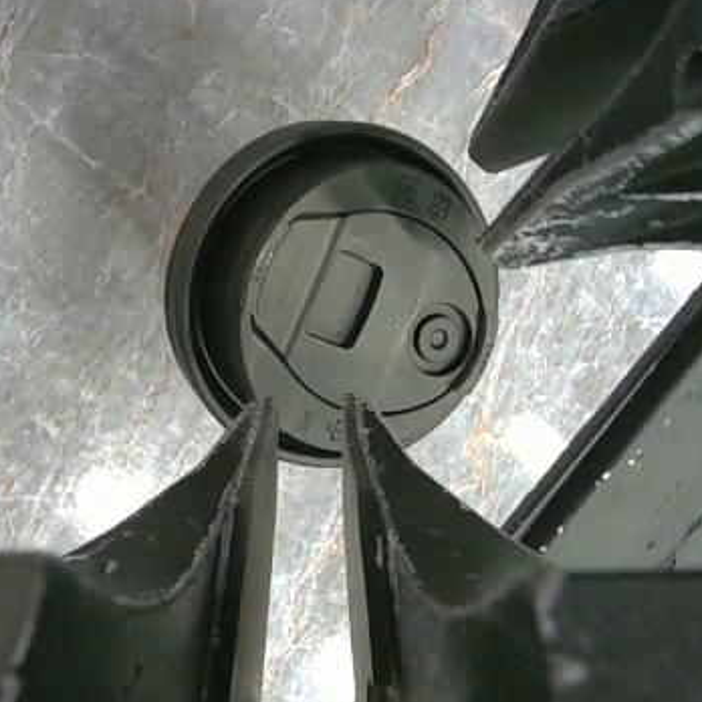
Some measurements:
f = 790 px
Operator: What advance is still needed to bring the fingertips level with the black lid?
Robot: Only counting the approach direction, the black lid is forward of the fingertip plane by 4.3 centimeters.
